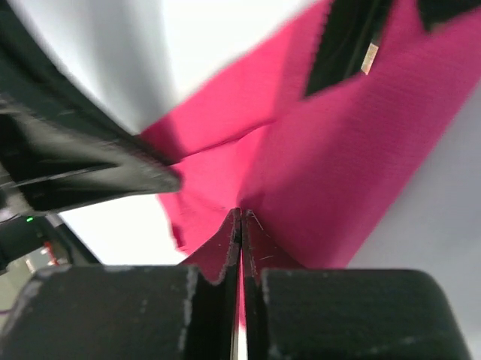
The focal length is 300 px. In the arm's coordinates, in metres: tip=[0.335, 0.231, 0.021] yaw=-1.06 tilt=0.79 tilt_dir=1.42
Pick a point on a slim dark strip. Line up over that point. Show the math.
Slim dark strip: at (345, 46)
Spot straight below the gripper: (254, 207)
Offset right in the picture: about 0.041 m
Offset up in the picture: about 0.078 m
Picture right, in the arm's axes = (cos(yaw), sin(yaw)) = (cos(-1.06), sin(-1.06)) = (0.489, -0.872)
Picture up, in the arm's axes = (-sin(yaw), cos(yaw)) = (0.872, 0.489)
Move = offset right * picture right + offset up * picture up = 0.041 * (0.489, -0.872) + 0.078 * (0.872, 0.489) = (0.088, 0.002) m
New position = tip + move = (0.335, 0.231) + (0.088, 0.002) = (0.423, 0.233) m
Length of the move = sqrt(0.088^2 + 0.002^2) = 0.088 m
Lined up before the move (within 0.02 m)? 0.088 >= 0.02, so no
